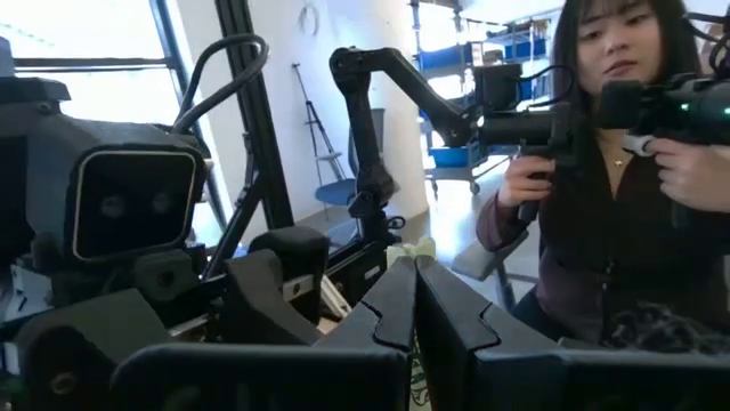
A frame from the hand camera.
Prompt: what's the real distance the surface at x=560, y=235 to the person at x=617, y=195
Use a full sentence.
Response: A straight line from the surface at x=560, y=235 to the person at x=617, y=195 would be 11.8 cm long.

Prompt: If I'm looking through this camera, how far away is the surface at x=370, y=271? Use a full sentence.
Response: Relative to the camera, the surface at x=370, y=271 sits at a depth of 76.1 cm.

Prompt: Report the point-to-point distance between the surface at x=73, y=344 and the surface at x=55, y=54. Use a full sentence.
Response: From the surface at x=73, y=344 to the surface at x=55, y=54 it is 321.0 cm.

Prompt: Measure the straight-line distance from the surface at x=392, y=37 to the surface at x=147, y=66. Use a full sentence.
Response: From the surface at x=392, y=37 to the surface at x=147, y=66 it is 229.4 cm.

